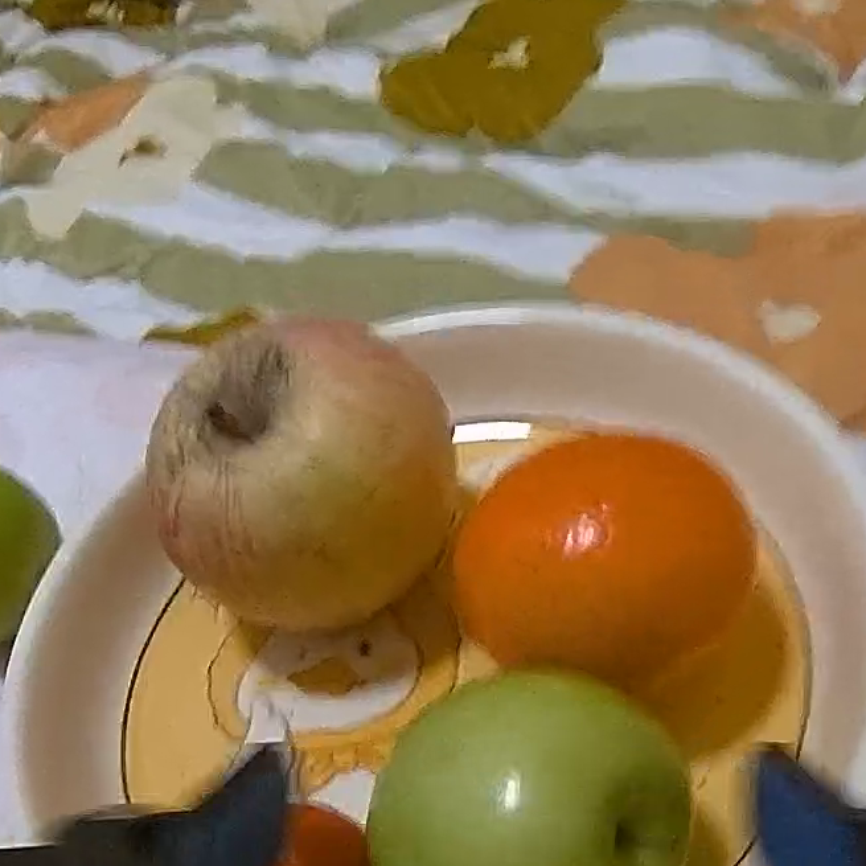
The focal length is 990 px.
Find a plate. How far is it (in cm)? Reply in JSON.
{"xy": [135, 690], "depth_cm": 23.3}
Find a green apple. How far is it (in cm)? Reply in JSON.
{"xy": [532, 809], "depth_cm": 14.2}
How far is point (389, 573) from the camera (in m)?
0.208
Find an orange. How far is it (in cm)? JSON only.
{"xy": [604, 558], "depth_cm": 17.9}
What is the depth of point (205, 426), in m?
0.207
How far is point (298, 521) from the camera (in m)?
0.195
